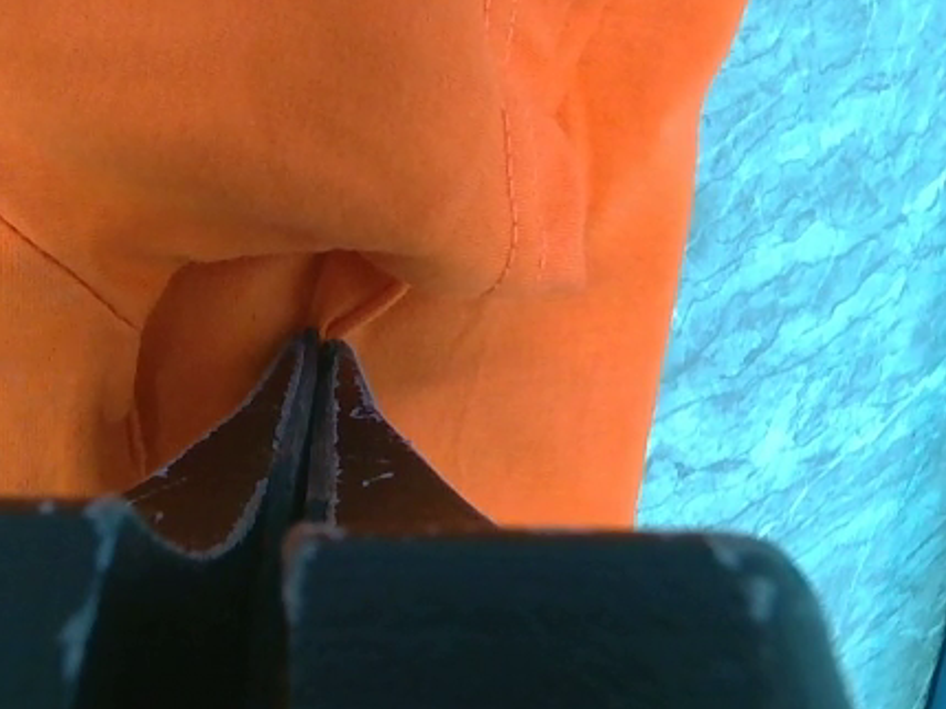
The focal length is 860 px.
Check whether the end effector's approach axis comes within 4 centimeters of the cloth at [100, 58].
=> No.
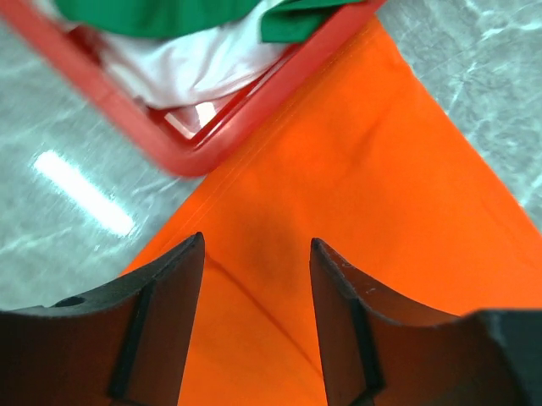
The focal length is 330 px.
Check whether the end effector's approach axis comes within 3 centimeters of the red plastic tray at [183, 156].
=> No.
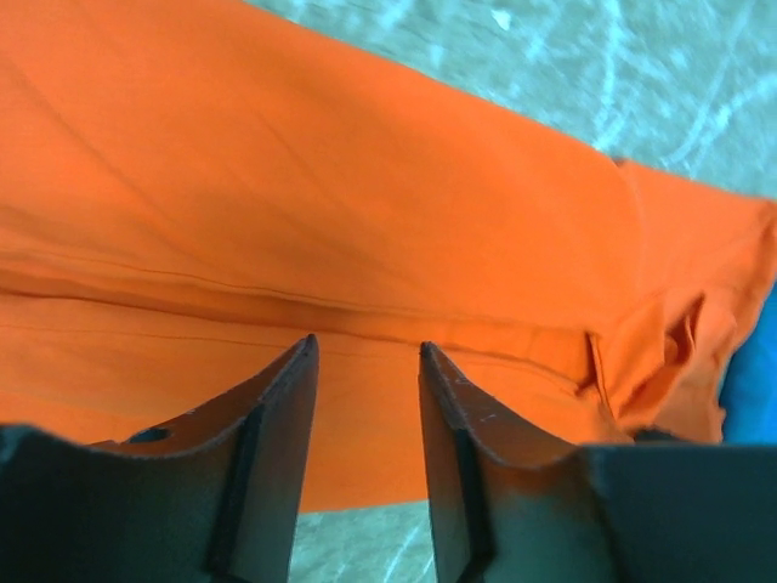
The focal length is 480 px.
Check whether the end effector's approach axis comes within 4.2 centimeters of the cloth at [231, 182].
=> No.
